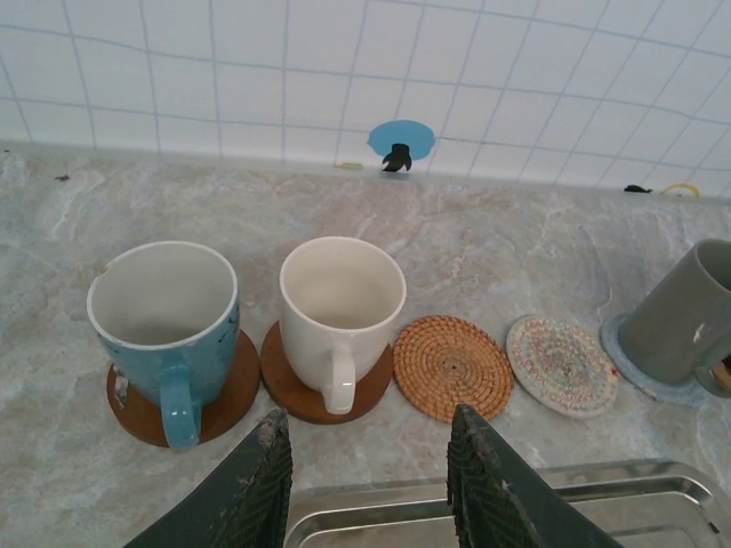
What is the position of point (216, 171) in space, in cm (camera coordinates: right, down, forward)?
(-17.6, -12.4, 53.1)

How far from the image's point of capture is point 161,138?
1.818ft

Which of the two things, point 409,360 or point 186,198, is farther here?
point 186,198

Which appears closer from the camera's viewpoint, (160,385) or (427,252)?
(160,385)

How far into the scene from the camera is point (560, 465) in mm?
348

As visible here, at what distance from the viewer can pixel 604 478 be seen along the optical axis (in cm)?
33.8

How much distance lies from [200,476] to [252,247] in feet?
0.741

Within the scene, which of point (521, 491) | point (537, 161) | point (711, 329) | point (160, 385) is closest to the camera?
point (521, 491)

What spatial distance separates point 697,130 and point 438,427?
0.594 metres

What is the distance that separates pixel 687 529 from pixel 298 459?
0.959ft

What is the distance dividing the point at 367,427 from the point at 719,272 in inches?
13.11

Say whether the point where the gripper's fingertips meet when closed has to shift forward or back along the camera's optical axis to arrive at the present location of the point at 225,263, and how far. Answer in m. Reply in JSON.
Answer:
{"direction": "forward", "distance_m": 0.182}

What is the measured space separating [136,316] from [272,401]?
0.387ft

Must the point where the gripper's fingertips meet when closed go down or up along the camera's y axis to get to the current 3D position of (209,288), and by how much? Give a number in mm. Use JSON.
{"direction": "up", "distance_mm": 25}

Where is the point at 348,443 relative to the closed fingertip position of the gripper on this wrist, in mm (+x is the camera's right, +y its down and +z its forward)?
(-13, 92, 237)

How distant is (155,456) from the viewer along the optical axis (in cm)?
30.5

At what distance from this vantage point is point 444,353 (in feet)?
1.299

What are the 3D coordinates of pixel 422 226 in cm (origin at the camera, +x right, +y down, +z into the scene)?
(6.7, -5.8, 52.1)

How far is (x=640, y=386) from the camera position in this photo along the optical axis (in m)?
0.407

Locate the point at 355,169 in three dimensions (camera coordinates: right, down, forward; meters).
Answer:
(-0.012, -0.146, 0.615)

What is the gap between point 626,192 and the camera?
2.242 feet

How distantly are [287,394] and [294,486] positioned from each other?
0.065 meters

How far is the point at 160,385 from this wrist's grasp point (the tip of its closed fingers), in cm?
18.3

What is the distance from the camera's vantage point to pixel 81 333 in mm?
359

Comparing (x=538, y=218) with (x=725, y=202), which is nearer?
(x=538, y=218)

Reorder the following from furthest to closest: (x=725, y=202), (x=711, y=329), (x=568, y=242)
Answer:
(x=725, y=202) → (x=568, y=242) → (x=711, y=329)

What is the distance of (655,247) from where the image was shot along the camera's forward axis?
57.0cm
